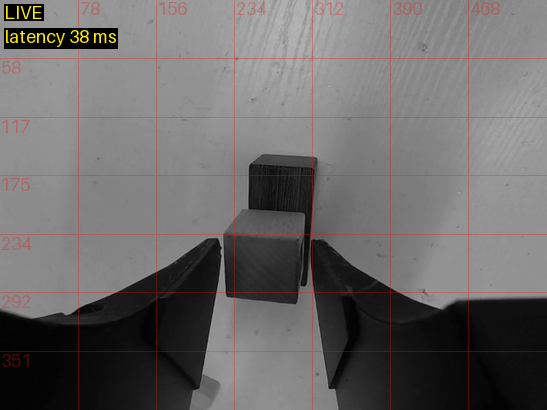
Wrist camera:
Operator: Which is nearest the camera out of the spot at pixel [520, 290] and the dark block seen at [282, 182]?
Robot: the dark block seen at [282, 182]
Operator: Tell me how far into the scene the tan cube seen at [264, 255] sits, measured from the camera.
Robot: 12.7 cm
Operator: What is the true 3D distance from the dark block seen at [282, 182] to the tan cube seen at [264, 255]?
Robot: 3.6 cm
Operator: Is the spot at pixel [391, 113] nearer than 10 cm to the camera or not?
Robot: no
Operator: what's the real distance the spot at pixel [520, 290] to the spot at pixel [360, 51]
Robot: 15.0 cm
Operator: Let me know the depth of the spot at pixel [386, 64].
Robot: 15.3 cm
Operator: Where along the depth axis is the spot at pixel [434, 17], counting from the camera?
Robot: 14.4 cm
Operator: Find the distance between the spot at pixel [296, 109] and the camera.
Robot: 16.6 cm
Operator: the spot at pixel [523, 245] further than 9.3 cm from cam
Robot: yes
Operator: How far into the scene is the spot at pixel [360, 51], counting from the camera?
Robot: 15.3 cm
